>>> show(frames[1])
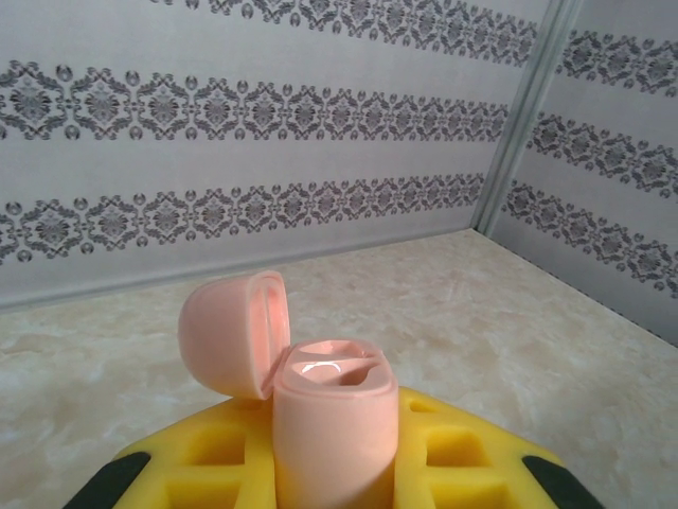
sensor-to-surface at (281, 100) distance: 20.6in
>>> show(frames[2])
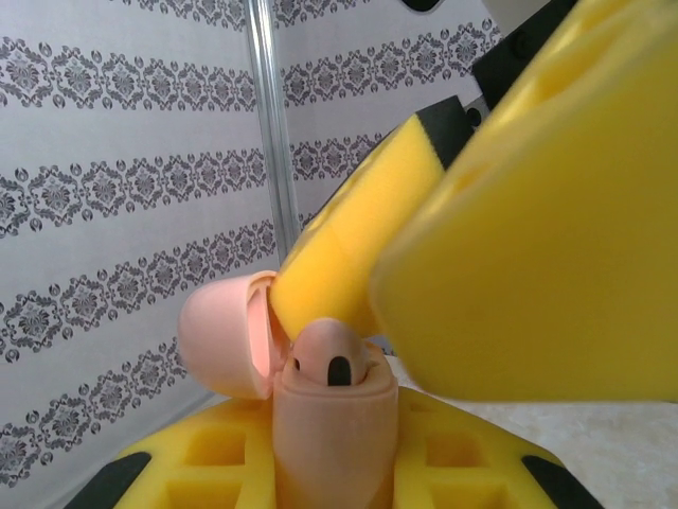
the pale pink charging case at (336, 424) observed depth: 2.3in
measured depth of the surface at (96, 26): 20.3in
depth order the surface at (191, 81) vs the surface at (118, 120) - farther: the surface at (191, 81)
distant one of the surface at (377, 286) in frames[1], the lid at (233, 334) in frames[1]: the surface at (377, 286) in frames[1]
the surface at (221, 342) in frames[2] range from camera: 2.6in
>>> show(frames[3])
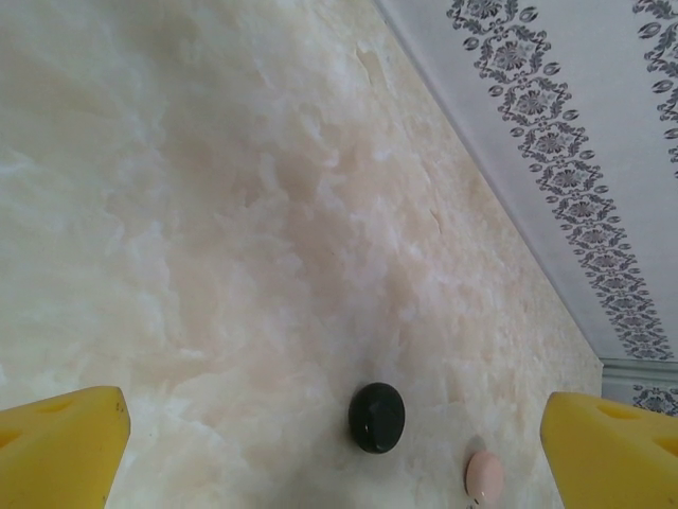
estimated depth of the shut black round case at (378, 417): 11.5in
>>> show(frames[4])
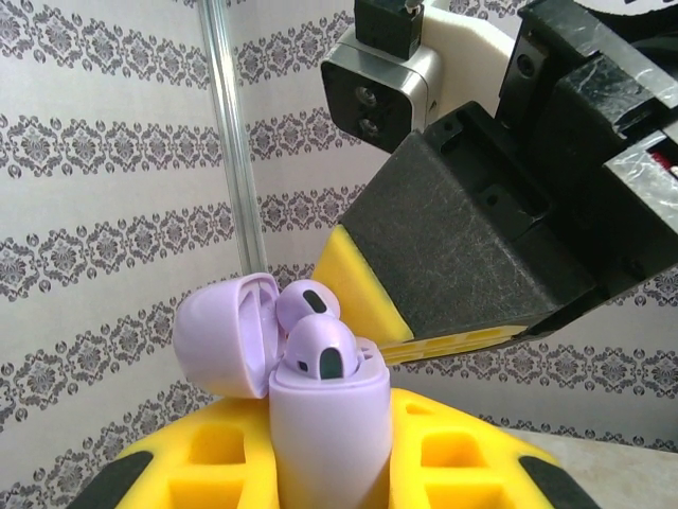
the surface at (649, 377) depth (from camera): 22.4in
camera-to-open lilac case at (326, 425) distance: 2.5in
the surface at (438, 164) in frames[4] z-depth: 4.3in
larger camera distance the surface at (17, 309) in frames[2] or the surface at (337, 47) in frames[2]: the surface at (337, 47) in frames[2]
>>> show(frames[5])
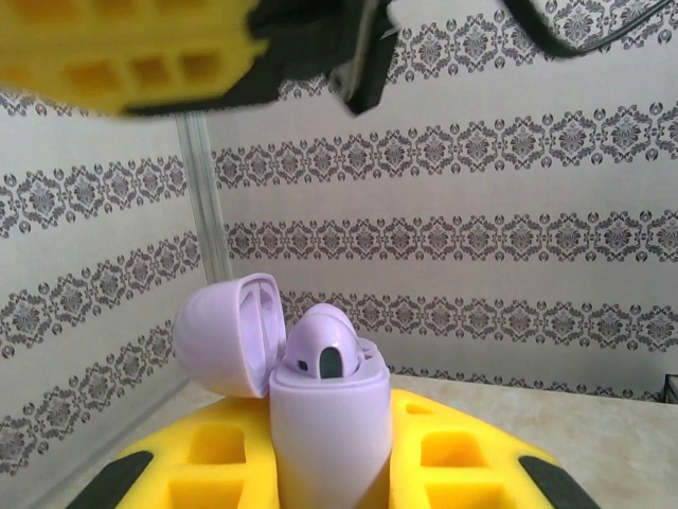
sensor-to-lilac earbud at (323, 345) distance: 2.6in
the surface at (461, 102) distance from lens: 22.6in
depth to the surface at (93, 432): 22.6in
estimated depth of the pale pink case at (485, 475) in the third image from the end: 15.4in
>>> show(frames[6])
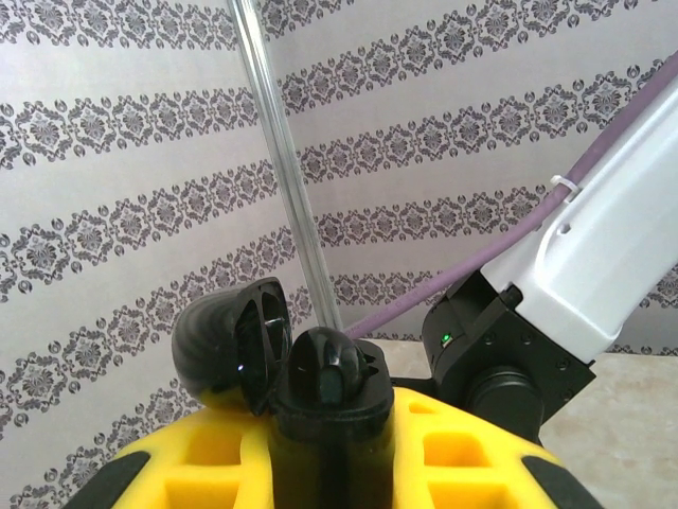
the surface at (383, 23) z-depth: 25.4in
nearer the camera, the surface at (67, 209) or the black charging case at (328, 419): the black charging case at (328, 419)
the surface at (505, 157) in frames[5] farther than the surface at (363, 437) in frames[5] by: 20.2in
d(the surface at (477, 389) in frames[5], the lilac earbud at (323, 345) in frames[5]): 23.7in
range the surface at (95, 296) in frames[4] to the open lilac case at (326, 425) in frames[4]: 22.6in
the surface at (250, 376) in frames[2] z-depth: 2.6in
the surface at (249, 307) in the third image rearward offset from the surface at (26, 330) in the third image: 3.1in
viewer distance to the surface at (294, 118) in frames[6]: 31.1in
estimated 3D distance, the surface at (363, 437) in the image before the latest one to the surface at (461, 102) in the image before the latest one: 23.3in
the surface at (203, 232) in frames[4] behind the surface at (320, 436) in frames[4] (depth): 26.0in
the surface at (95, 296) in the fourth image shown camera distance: 21.5in
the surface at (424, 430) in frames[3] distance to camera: 14.3in
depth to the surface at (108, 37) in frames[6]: 22.1in
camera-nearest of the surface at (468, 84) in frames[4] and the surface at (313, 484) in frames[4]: the surface at (313, 484) in frames[4]
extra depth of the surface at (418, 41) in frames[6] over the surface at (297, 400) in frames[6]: 22.2in
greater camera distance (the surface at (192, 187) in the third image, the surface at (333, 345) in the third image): the surface at (333, 345) in the third image
